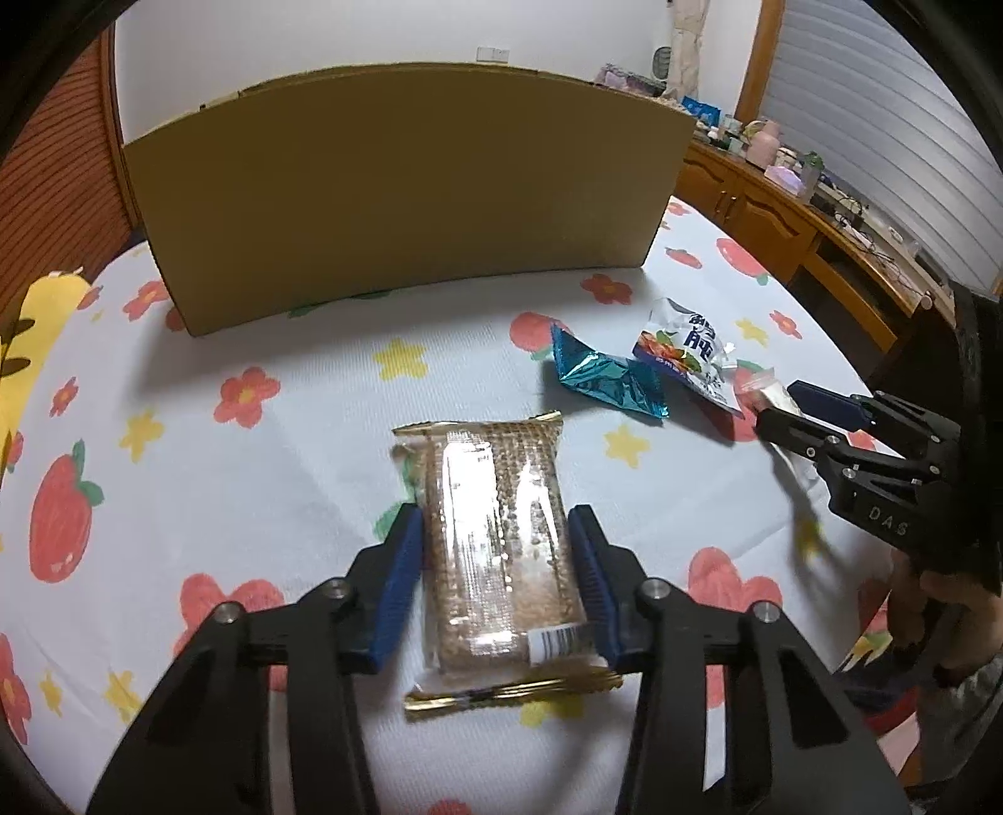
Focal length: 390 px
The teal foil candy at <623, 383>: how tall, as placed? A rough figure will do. about 2 cm
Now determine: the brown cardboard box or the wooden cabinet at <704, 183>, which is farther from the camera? the wooden cabinet
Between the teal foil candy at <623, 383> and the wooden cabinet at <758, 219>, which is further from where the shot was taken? the wooden cabinet
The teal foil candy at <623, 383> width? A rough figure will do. about 2 cm
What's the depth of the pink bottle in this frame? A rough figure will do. about 100 cm
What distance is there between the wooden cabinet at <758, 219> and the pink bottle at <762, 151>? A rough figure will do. about 40 cm
